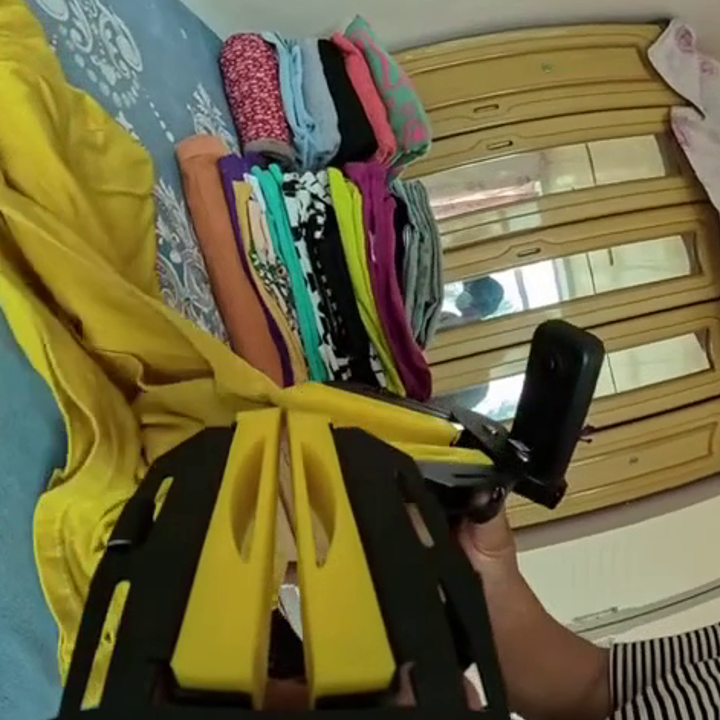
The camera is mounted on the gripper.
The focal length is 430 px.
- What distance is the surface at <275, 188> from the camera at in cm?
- About 69.7 cm
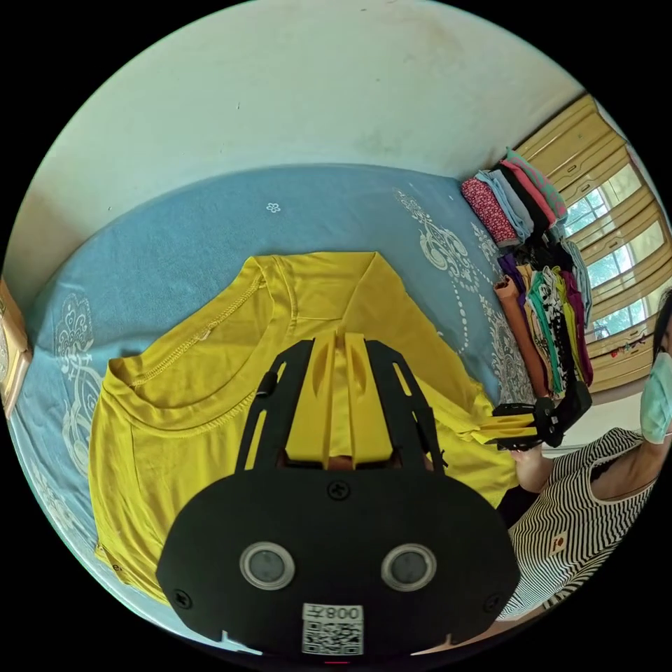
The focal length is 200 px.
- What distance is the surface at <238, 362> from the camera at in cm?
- About 26.3 cm
